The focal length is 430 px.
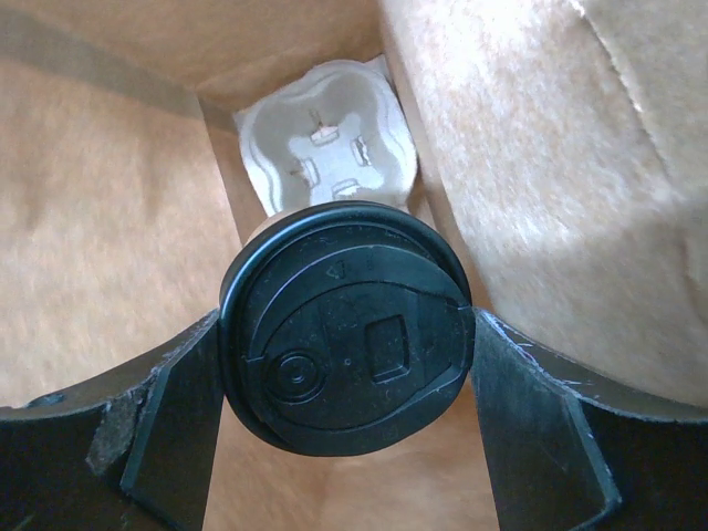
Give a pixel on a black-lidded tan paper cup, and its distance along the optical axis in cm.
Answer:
(346, 332), 12.0 cm

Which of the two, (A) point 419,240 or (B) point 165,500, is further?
(A) point 419,240

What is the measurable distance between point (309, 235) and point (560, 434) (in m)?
0.078

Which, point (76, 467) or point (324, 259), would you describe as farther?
point (324, 259)

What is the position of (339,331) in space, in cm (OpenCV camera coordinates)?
(-0.5, 1.9, 11.9)

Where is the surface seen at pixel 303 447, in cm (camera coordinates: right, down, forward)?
(-1.5, 5.3, 12.2)

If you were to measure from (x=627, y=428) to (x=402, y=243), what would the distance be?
0.074 meters

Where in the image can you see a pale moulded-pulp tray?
(326, 138)

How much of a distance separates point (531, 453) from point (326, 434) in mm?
56

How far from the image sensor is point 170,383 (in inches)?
3.65

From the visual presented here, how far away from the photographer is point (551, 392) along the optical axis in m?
0.084

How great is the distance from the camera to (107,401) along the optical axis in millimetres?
73

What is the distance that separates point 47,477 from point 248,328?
6.2 centimetres

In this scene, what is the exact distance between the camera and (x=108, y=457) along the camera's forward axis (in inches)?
2.74

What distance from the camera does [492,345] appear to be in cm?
12.0

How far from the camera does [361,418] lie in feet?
0.410

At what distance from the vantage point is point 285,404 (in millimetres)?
118

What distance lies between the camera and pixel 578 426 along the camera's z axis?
7.4cm

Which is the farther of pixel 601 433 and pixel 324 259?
pixel 324 259
